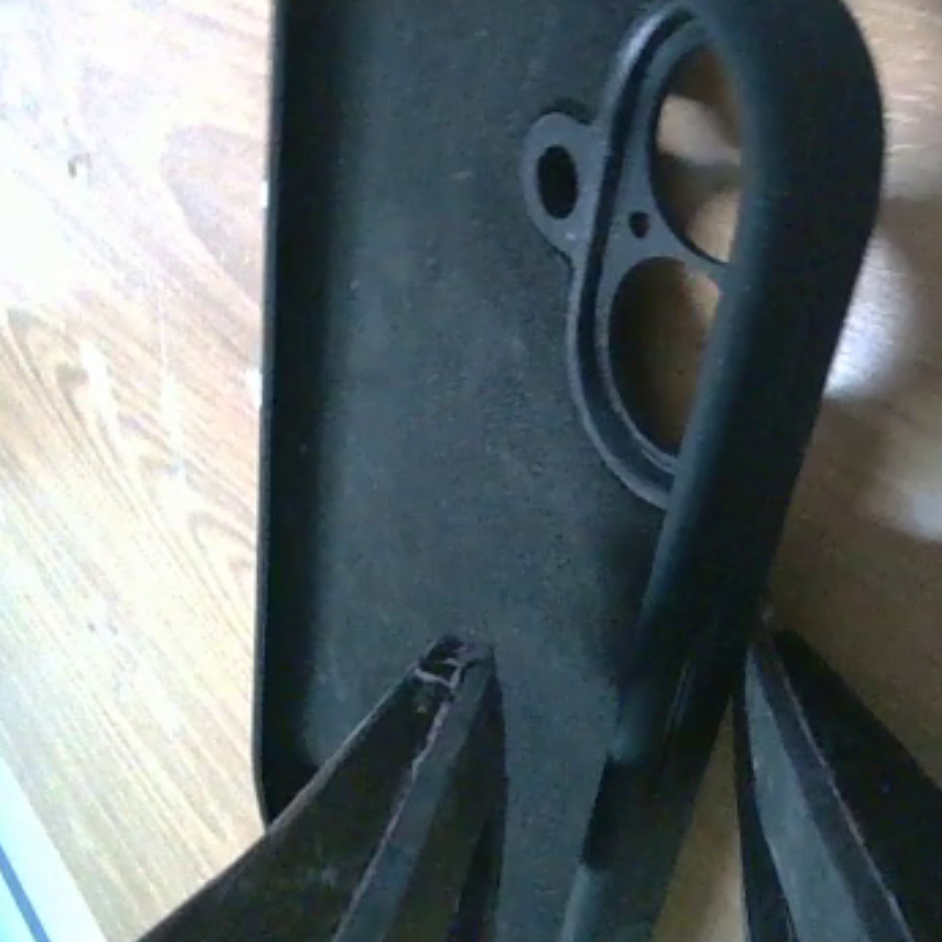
How much does the wrist need to advance for the fingertips to be even with the black phone case seen at <484, 9>? Give it in cm. No need to be exact. Answer: 3 centimeters
Should the jaws be shifted right to match up with the black phone case seen at <484, 9>? Answer yes or no. Answer: no
In the gripper's frame of reference, is the black phone case seen at <484, 9> up or down from the jaws' axis, and how much? Give it in cm. No need to be exact. Answer: 5 centimeters up
